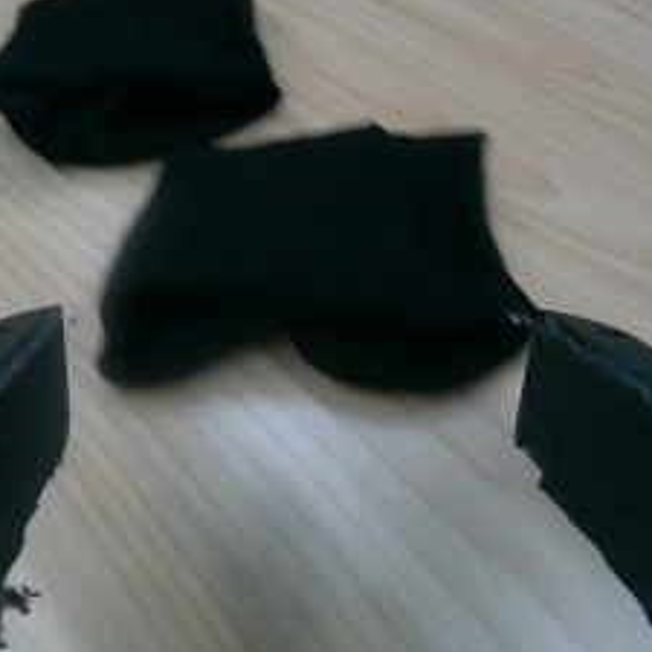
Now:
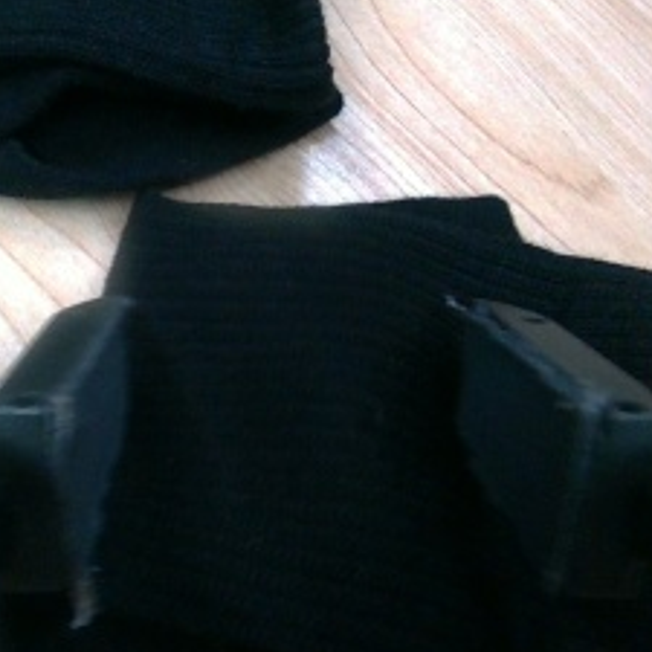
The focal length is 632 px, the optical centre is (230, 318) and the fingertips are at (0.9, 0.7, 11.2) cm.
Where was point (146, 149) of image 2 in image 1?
[175, 126]
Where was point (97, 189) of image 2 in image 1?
[150, 152]
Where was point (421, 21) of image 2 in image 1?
[324, 53]
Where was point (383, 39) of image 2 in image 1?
[302, 64]
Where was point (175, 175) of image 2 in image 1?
[194, 137]
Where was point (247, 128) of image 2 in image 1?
[228, 109]
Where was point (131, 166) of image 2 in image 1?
[169, 135]
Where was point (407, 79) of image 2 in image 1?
[321, 83]
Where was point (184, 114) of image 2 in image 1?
[192, 105]
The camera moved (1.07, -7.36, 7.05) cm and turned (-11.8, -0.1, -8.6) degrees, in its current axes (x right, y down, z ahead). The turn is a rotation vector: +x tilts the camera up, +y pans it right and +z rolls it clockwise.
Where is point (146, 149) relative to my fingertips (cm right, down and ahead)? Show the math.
Same point in image 1: (175, 126)
Lens distortion: small
Without the rotation = (175, 126) rotated by (11.8, 0.1, 8.6) degrees = (214, -34)
Disparity in y = -34 - 149 = -183 px
Pixels from centre = -34 - 318 = -352 px
Depth = (focal length · move down - pixels from centre · move ahead) / disparity = (632 · (-7.36) - (-352) · 7.05) / (-183) = (-4651.52 - (-2481.6)) / (-183) = -2169.92 / (-183) = 11.9 cm
Right of the camera = (x - centre x) · depth / focal length = (146 - 230) · 11.9 / 632 = -1.6 cm
Down from the camera = (y - centre y) · depth / focal length = (149 - 318) · 11.9 / 632 = -3.2 cm
Offset = (right, down, depth) - fingertips = (-1.6, -3.2, 11.9) - (0.9, 0.7, 11.2) = (-2.5, -3.9, 0.7) cm
Would closing now pinch that exact spot? no
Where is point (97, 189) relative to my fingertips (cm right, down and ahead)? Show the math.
Same point in image 1: (150, 152)
Lens distortion: small
Without the rotation = (150, 152) rotated by (11.8, 0.1, 8.6) degrees = (183, -8)
Disparity in y = -8 - 189 = -197 px
Pixels from centre = -8 - 318 = -326 px
Depth = (focal length · move down - pixels from centre · move ahead) / disparity = (632 · (-7.36) - (-326) · 7.05) / (-197) = (-4651.52 - (-2298.3)) / (-197) = -2353.22 / (-197) = 11.9 cm
Right of the camera = (x - centre x) · depth / focal length = (97 - 230) · 11.9 / 632 = -2.5 cm
Down from the camera = (y - centre y) · depth / focal length = (189 - 318) · 11.9 / 632 = -2.4 cm
Offset = (right, down, depth) - fingertips = (-2.5, -2.4, 11.9) - (0.9, 0.7, 11.2) = (-3.4, -3.1, 0.7) cm
Would closing now pinch that exact spot? no
